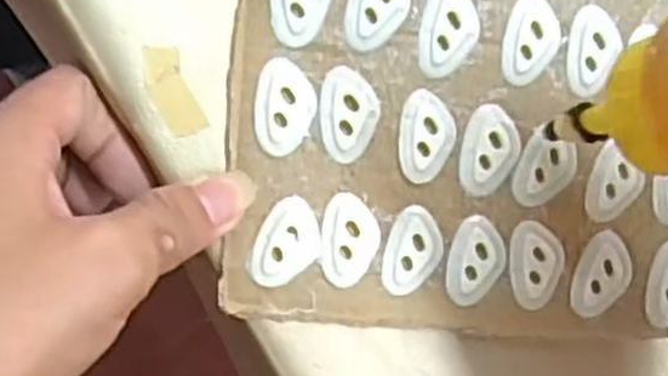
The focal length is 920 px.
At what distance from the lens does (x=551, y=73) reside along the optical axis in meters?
0.28

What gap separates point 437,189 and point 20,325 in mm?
130

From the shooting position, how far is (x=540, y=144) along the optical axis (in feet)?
0.91

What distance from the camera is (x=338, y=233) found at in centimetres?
26.8

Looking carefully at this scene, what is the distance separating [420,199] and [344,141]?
29 mm

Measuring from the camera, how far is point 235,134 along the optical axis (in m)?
0.26

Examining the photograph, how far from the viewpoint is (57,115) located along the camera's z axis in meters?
0.25

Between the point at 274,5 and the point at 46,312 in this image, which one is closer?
the point at 46,312

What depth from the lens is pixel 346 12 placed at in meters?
0.27

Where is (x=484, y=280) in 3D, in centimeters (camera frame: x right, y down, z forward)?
(4.5, 2.8, 27.7)

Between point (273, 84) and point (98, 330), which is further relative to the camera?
point (273, 84)

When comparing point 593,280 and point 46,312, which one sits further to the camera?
point 593,280

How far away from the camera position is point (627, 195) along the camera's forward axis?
285mm

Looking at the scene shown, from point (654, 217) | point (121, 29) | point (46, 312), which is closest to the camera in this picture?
point (46, 312)

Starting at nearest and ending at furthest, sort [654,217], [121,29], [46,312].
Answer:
[46,312], [121,29], [654,217]

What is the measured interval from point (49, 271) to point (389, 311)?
0.11 m

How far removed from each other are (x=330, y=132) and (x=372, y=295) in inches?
1.95

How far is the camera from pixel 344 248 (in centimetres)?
26.9

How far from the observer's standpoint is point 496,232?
0.28 m

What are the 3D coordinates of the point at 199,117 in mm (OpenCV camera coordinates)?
(-38, -20, 263)

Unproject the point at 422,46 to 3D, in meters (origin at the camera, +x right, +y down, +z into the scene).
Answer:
(0.026, -0.041, 0.273)

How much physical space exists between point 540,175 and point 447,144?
0.03 metres

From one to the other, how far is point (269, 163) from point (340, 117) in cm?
2.4
